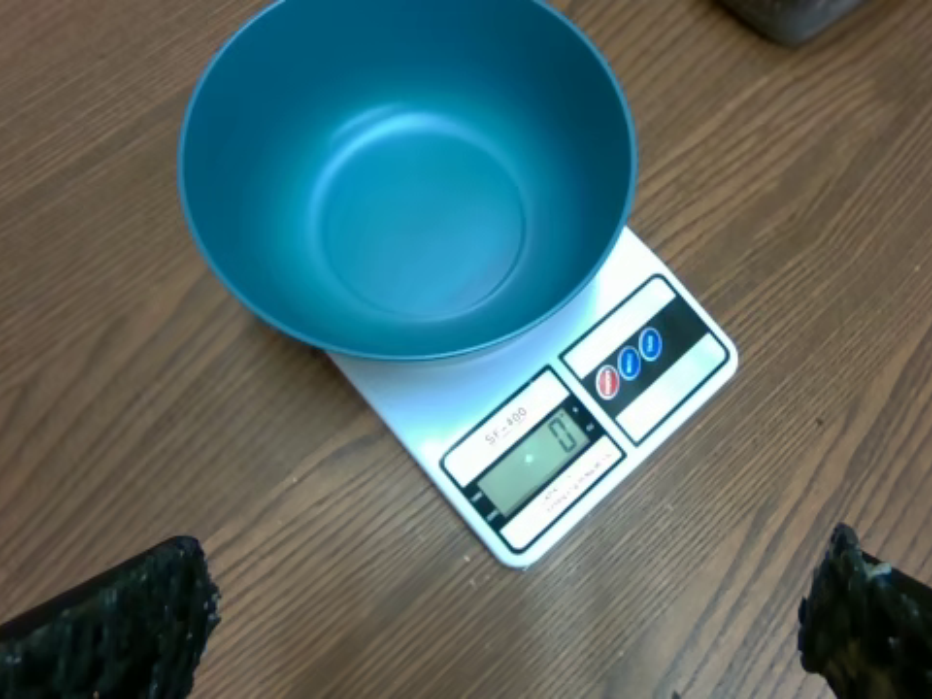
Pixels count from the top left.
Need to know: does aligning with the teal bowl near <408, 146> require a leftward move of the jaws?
Yes.

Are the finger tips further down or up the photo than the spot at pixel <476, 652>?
In the photo, the finger tips appear further up.

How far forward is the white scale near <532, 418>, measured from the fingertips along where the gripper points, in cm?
Looking down the gripper's axis, the fingertips are behind the white scale near <532, 418> by 17.5 cm.

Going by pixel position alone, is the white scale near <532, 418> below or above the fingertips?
The white scale near <532, 418> appears above the fingertips in the shot.

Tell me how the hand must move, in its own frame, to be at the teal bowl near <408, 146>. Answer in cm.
In gripper coordinates, the offset from the fingertips to the teal bowl near <408, 146> is 5.6 cm to the left, 2.6 cm up and 25.4 cm forward.

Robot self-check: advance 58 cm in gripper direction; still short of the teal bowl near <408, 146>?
No.

